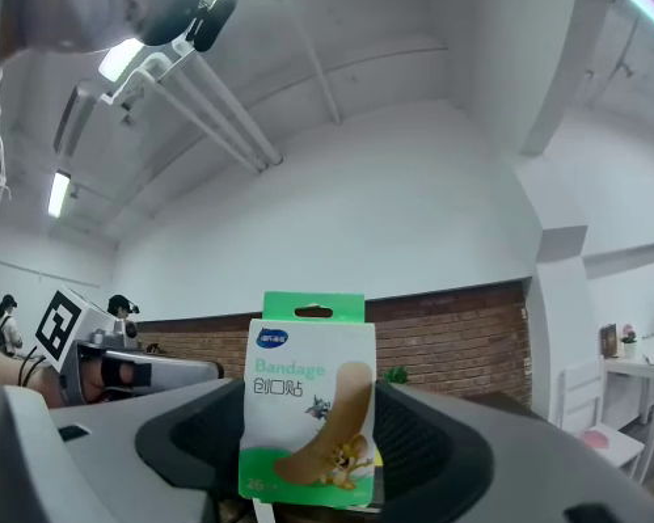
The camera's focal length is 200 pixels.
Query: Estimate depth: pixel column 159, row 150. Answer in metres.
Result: 1.659 metres
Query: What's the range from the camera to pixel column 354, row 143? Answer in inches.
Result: 62.5 inches
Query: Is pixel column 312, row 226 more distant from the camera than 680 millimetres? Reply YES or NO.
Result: YES
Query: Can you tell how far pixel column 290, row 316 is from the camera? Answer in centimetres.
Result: 9.9 centimetres
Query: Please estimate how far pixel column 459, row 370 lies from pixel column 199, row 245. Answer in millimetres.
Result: 2452 millimetres
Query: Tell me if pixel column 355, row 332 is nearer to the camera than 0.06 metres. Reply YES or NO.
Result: NO
